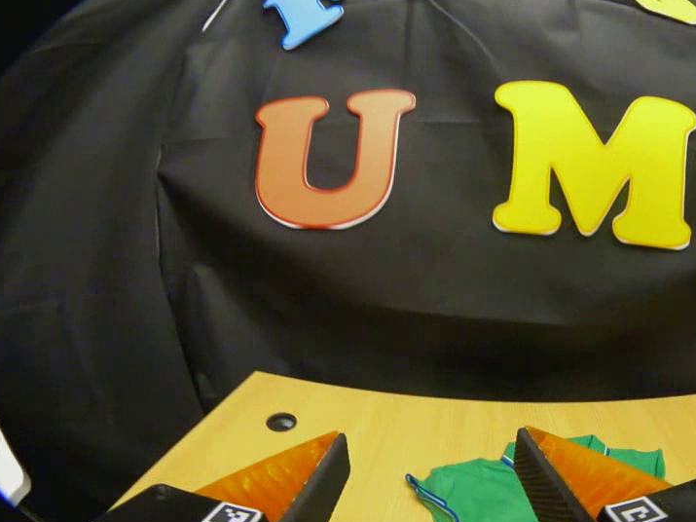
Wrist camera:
- point (159, 260) distance from point (318, 243) (centimetres): 40.9
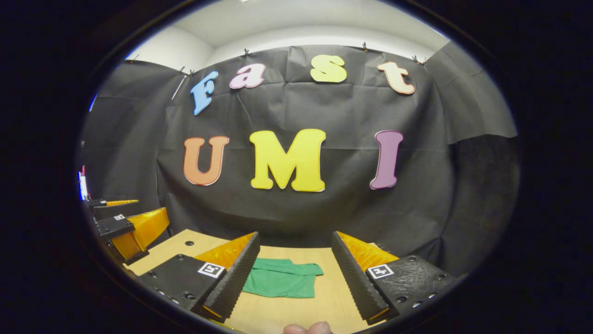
- point (402, 244) distance from point (288, 183) (centimetres): 67.7
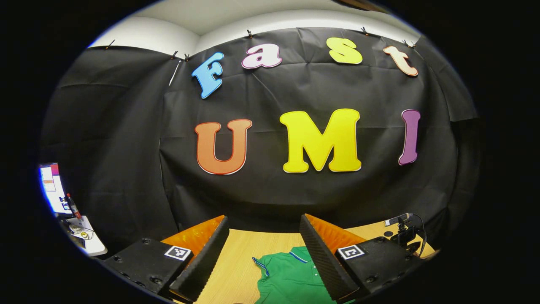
- point (334, 69) distance from point (305, 114) (centimetres): 29.1
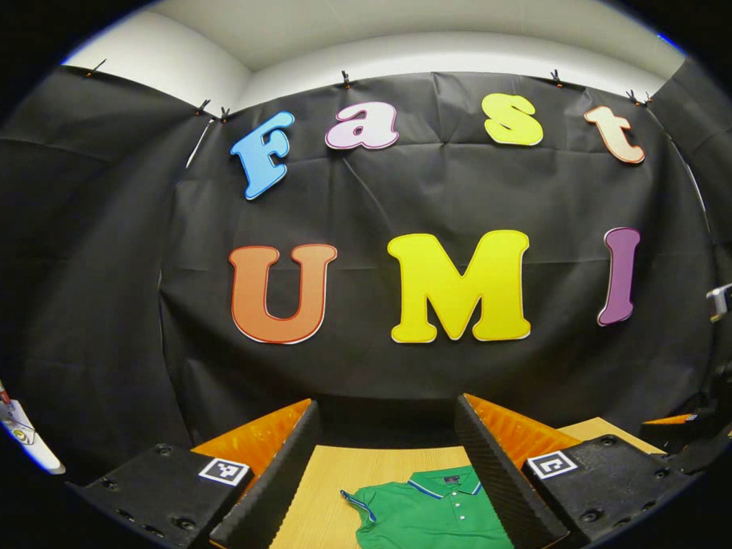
- point (450, 193) distance from point (357, 423) (centimetres): 62.7
